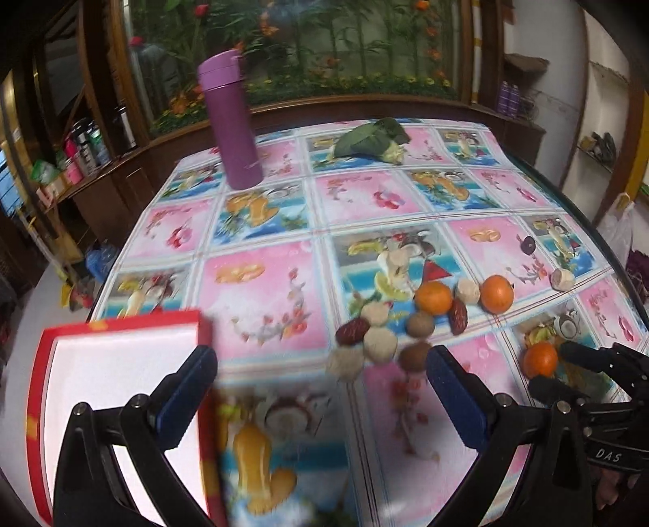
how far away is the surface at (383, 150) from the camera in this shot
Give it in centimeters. 38.3 cm
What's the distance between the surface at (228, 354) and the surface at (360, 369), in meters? 0.112 m
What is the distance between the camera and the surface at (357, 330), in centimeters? 18.3 cm
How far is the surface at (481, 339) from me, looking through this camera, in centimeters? 17.2 cm
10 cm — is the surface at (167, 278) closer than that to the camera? no
